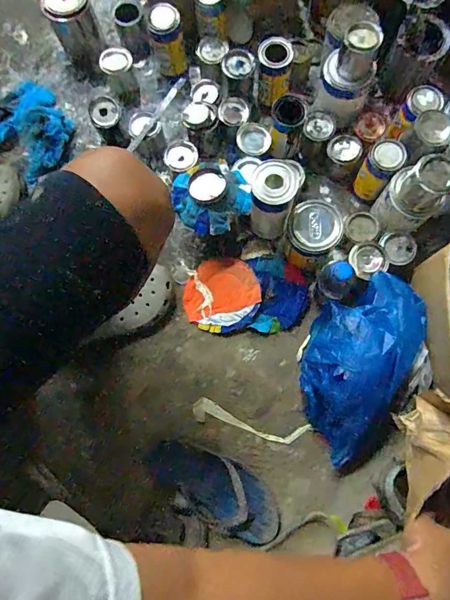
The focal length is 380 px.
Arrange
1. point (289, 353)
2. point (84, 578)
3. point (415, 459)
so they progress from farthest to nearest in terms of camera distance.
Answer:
1. point (289, 353)
2. point (415, 459)
3. point (84, 578)

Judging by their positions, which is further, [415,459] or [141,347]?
[141,347]

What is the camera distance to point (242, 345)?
0.825 metres

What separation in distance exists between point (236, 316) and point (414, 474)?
425 millimetres

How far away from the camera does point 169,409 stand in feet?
2.626

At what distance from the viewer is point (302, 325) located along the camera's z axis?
81.6 cm

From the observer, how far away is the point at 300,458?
77.7 centimetres

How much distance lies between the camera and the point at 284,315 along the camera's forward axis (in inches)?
32.58

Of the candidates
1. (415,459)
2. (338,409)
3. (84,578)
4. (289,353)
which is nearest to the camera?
(84,578)

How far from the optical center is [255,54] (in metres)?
0.819

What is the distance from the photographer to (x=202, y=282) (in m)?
0.839

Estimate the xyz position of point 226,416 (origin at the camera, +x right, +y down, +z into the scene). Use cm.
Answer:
(0.4, 24.2, 79.5)

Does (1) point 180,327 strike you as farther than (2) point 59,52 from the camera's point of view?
No

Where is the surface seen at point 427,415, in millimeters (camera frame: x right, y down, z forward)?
(309, 176, 576)

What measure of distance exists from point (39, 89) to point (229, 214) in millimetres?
597

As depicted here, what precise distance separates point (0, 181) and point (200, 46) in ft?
1.766

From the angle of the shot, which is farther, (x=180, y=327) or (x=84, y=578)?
(x=180, y=327)

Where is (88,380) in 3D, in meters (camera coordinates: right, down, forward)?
(-0.278, 0.166, 0.788)

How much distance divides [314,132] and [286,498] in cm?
76.1

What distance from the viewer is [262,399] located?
80.5 centimetres

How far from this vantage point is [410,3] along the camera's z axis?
2.737 ft

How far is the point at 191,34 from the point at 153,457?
0.921m

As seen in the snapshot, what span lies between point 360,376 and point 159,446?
41.6 cm
